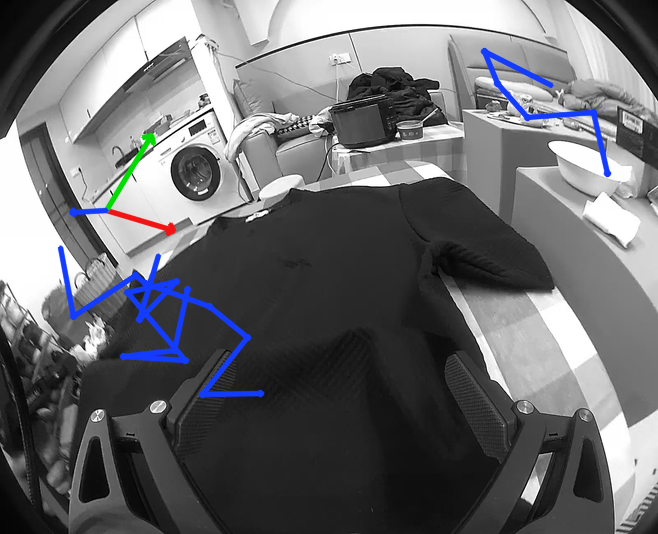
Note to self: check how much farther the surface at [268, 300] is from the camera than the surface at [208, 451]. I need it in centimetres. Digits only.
13.2

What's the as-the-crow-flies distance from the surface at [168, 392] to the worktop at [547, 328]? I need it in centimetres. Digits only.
40.5

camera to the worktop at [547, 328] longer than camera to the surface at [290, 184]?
No

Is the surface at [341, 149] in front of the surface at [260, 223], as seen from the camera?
No

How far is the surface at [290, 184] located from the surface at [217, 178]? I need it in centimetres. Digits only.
84.4

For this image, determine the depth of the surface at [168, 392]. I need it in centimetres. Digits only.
22.0

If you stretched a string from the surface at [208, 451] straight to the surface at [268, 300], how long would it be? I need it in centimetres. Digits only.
18.9

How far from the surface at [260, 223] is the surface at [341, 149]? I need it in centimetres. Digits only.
83.0

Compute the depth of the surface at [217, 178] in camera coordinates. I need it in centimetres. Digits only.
181.3

